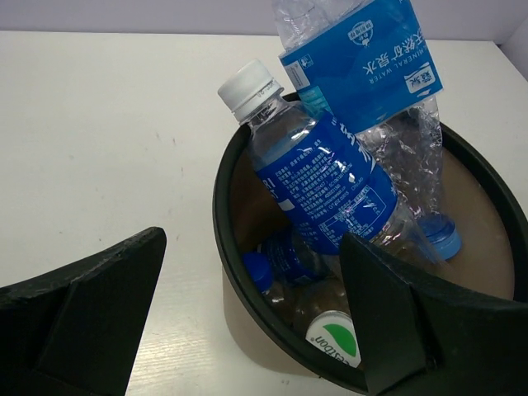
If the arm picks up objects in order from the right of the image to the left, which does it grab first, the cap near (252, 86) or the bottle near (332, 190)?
the bottle
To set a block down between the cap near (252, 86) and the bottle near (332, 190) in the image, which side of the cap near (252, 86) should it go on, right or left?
right
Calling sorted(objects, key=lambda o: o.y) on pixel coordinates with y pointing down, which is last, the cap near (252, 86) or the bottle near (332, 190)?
the bottle
